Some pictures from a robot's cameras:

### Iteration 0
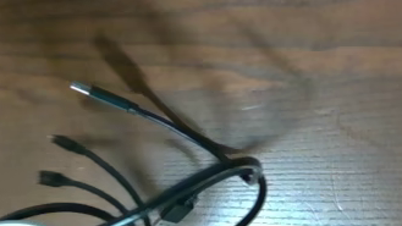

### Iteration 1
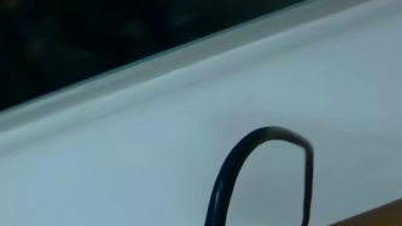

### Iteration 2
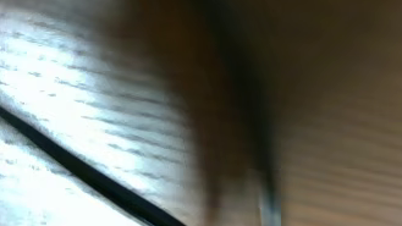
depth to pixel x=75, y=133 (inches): 3.9
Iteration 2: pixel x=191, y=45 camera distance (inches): 3.6
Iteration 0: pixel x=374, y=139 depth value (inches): 9.5
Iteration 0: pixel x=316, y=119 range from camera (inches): 9.8
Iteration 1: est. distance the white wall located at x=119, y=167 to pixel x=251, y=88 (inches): 7.6
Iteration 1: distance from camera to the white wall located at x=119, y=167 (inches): 19.7
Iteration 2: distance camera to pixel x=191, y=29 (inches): 3.5
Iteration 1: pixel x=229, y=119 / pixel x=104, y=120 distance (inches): 6.0
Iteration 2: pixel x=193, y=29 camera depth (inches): 3.5
